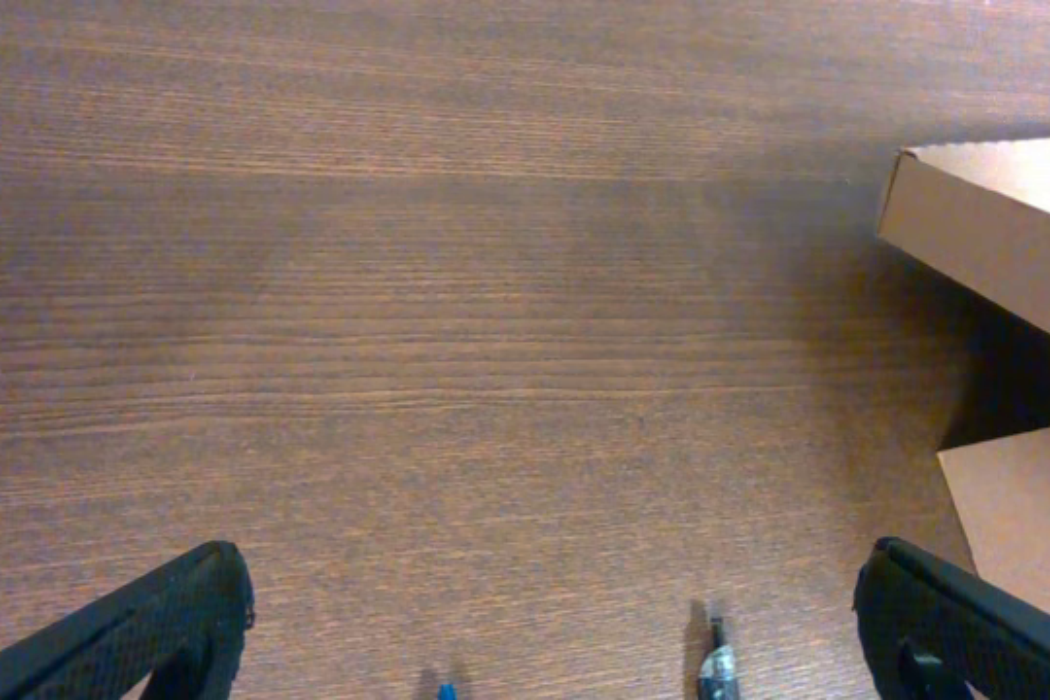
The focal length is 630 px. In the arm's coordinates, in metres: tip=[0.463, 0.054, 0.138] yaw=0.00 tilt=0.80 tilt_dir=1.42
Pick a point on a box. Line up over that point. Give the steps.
Box: pixel (1043, 220)
Where the gripper would land: (496, 570)
Gap right in the picture ≈ 0.177 m
Gap up in the picture ≈ 0.116 m
Picture right, in the arm's axes = (cos(yaw), sin(yaw)) = (cos(0.00), sin(0.00)) = (1.000, 0.000)
Picture up, in the arm's axes = (-sin(yaw), cos(yaw)) = (0.000, 1.000)
Move = gap right × picture right + gap up × picture up = 0.177 × (1.000, 0.000) + 0.116 × (0.000, 1.000) = (0.177, 0.116) m
New position = tip + move = (0.463, 0.054) + (0.177, 0.116) = (0.640, 0.170) m
Distance to move = √(0.177² + 0.116²) = 0.212 m
Lined up to begin with (within 0.02 m)? 0.212 ≥ 0.02, so no
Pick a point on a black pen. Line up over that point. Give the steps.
Black pen: pixel (720, 658)
Where the gripper would land: (496, 570)
Gap right in the picture ≈ 0.084 m
Gap up in the picture ≈ -0.030 m
Picture right, in the arm's axes = (cos(yaw), sin(yaw)) = (cos(0.00), sin(0.00)) = (1.000, 0.000)
Picture up, in the arm's axes = (-sin(yaw), cos(yaw)) = (0.000, 1.000)
Move = gap right × picture right + gap up × picture up = 0.084 × (1.000, 0.000) + (-0.030) × (0.000, 1.000) = (0.084, -0.030) m
New position = tip + move = (0.463, 0.054) + (0.084, -0.030) = (0.547, 0.024) m
Distance to move = √(0.084² + (-0.030)²) = 0.089 m
Lined up to begin with (within 0.02 m)? 0.089 ≥ 0.02, so no
